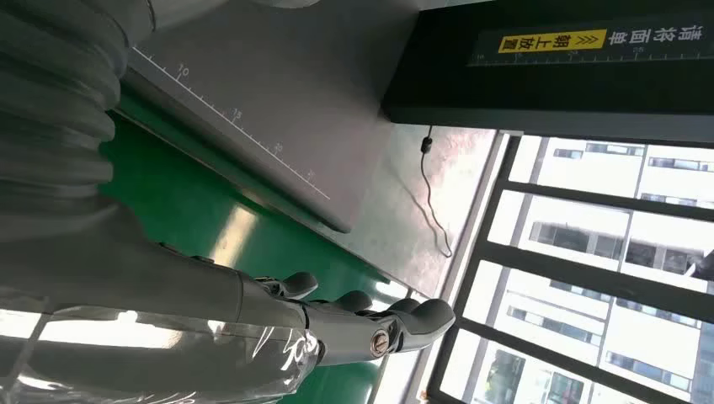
How far apart are the surface at (284, 18) and the surface at (122, 171) in real space, point to point? Give it in m.
Answer:
0.187 meters
What is the depth value of the surface at (220, 21)? Give it in m.
Answer:
0.270 meters
The surface at (354, 370) — depth? Give it in m.
Answer:
0.628 meters
What's the distance between the surface at (354, 370) and the surface at (220, 21)? Give it in m.
Answer:
0.564 meters
What's the range from the camera to the surface at (284, 18)? Give it in m.
Answer:
0.317 meters
Estimate depth: the surface at (122, 171). Give it in m.
Answer:
0.288 meters
